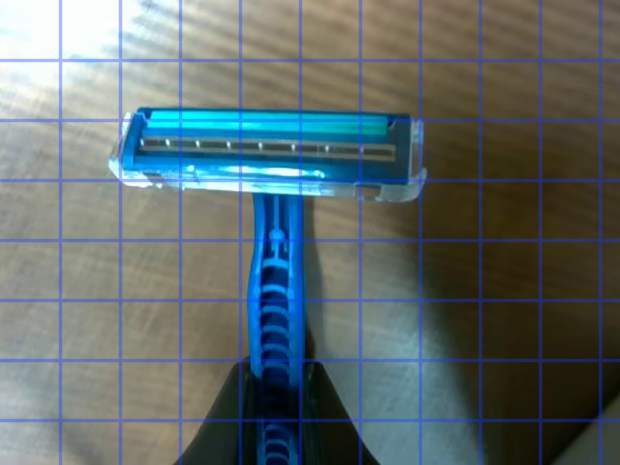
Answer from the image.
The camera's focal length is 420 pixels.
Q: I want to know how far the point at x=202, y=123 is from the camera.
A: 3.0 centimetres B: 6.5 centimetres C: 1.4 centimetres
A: B: 6.5 centimetres
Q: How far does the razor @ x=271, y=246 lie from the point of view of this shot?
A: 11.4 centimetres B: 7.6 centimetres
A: B: 7.6 centimetres
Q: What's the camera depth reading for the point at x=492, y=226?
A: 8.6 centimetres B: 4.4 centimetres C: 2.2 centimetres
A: A: 8.6 centimetres
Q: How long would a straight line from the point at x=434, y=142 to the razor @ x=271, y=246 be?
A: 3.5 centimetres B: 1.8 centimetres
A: A: 3.5 centimetres
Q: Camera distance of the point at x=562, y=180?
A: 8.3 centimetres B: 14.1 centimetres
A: A: 8.3 centimetres
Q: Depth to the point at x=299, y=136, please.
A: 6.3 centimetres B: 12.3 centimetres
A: A: 6.3 centimetres
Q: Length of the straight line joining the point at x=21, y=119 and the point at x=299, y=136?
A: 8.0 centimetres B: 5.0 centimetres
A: B: 5.0 centimetres
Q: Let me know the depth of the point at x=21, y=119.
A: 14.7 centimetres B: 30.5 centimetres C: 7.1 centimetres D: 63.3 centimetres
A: C: 7.1 centimetres
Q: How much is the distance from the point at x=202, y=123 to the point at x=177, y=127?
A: 0.4 centimetres.
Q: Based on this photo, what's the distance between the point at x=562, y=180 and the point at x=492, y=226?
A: 1.5 centimetres.
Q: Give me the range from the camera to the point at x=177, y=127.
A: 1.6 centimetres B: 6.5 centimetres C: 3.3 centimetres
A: B: 6.5 centimetres
